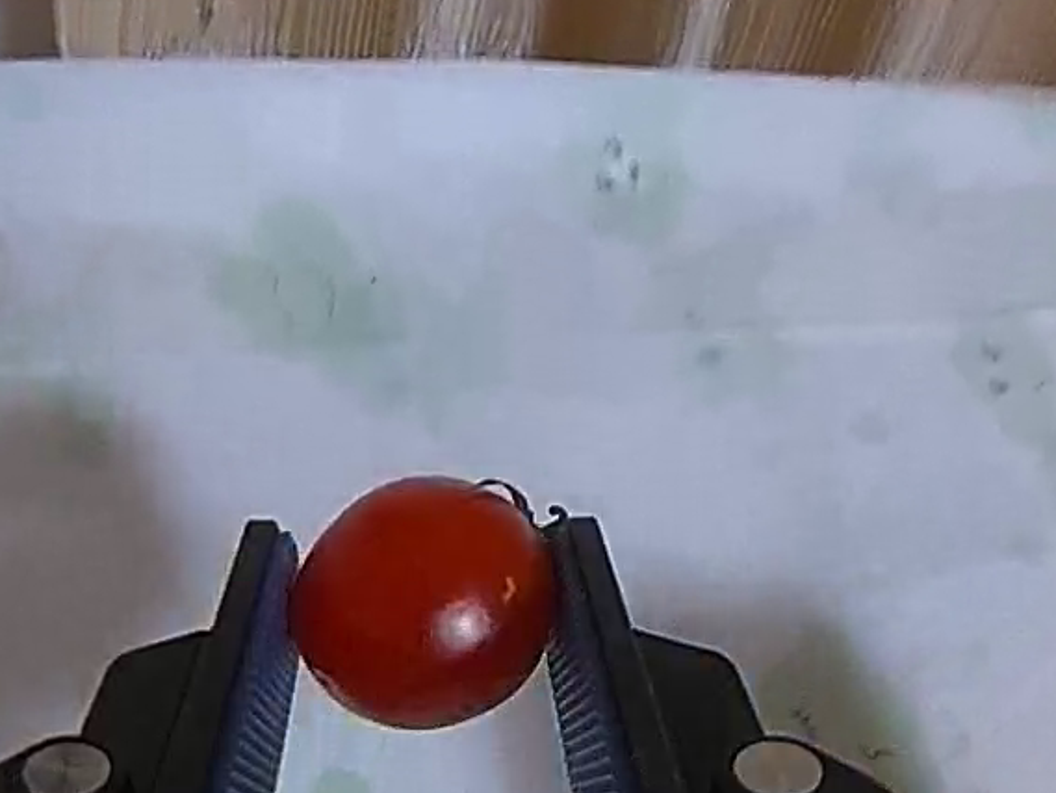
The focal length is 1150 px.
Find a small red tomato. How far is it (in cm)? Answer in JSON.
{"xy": [427, 598], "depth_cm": 11.2}
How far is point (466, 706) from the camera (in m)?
0.12
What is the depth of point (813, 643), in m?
0.26
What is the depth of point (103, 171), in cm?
34.8
